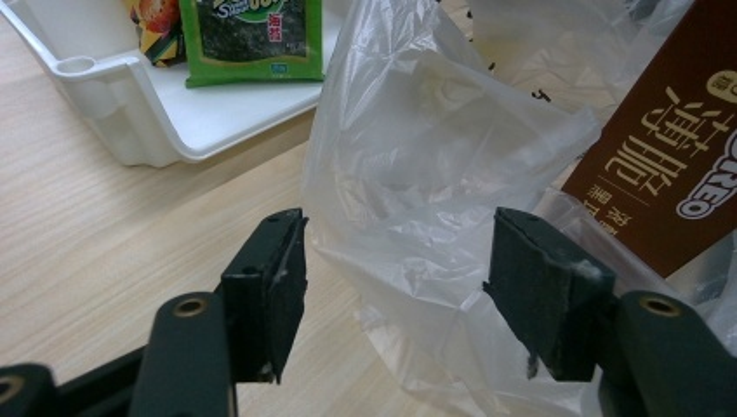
* **the surface at (192, 25) z-depth:** 26.9 centimetres
* **estimated 3D distance, the surface at (696, 186) to the surface at (621, 233):** 3.4 centimetres
* **estimated 3D distance, the surface at (322, 65) to the surface at (623, 221):** 27.6 centimetres
